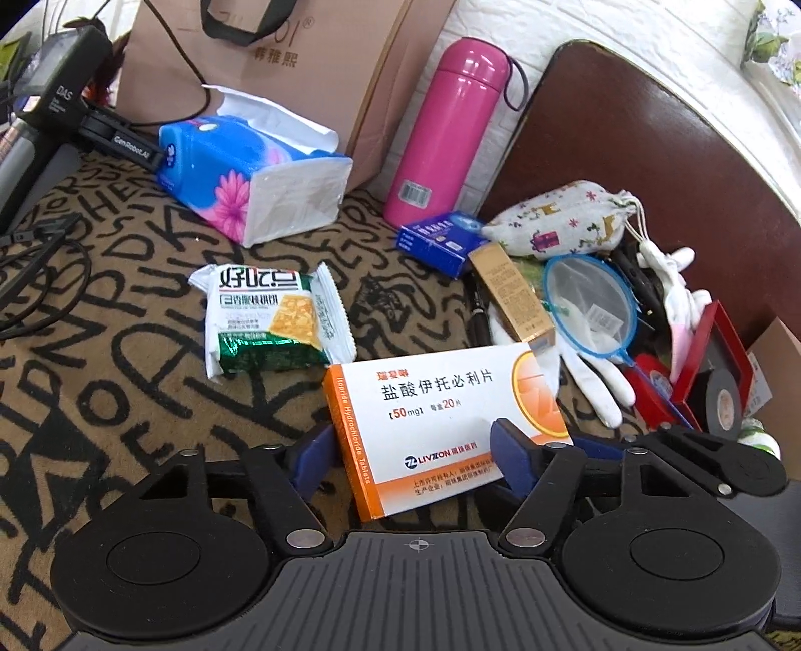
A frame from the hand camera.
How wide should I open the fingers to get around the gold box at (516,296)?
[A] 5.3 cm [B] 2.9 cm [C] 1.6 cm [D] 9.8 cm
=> B
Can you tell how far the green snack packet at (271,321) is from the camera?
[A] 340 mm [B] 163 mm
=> B
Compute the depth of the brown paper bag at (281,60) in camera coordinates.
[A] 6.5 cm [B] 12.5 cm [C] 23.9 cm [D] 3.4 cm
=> C
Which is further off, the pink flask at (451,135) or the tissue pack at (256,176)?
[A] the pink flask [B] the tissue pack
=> A
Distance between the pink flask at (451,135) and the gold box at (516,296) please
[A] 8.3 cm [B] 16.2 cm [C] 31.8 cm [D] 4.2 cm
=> B
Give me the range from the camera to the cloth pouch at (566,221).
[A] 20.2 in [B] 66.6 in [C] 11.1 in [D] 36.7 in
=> C
